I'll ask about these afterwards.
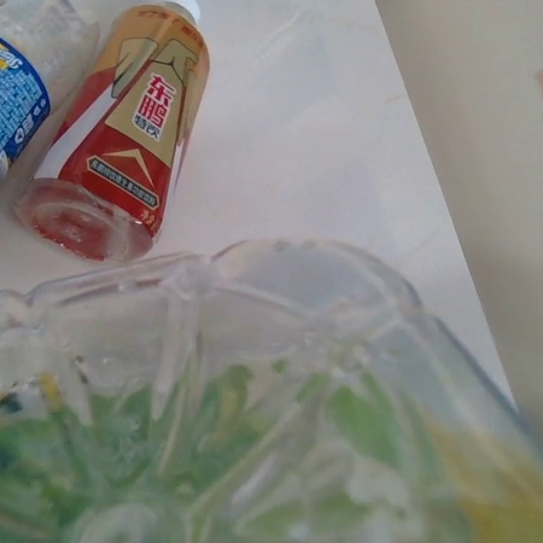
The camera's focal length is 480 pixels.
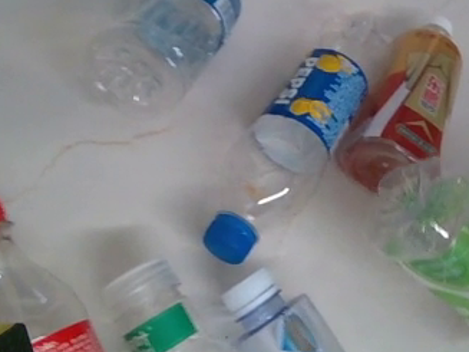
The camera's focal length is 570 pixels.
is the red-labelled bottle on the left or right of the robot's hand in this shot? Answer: right
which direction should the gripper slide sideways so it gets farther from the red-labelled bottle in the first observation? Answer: right
